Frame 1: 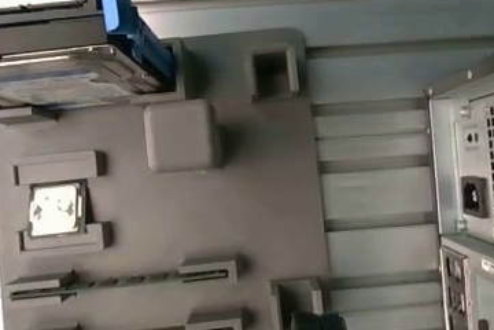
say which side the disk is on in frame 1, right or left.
left
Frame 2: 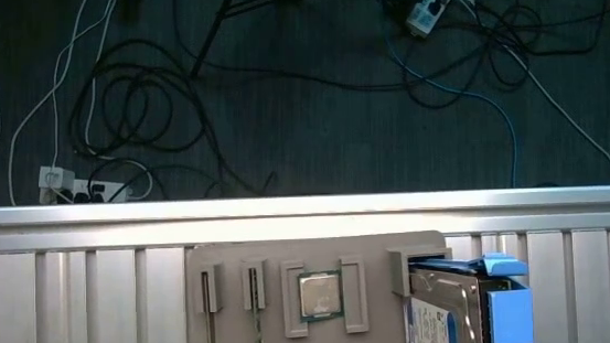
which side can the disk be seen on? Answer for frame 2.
right
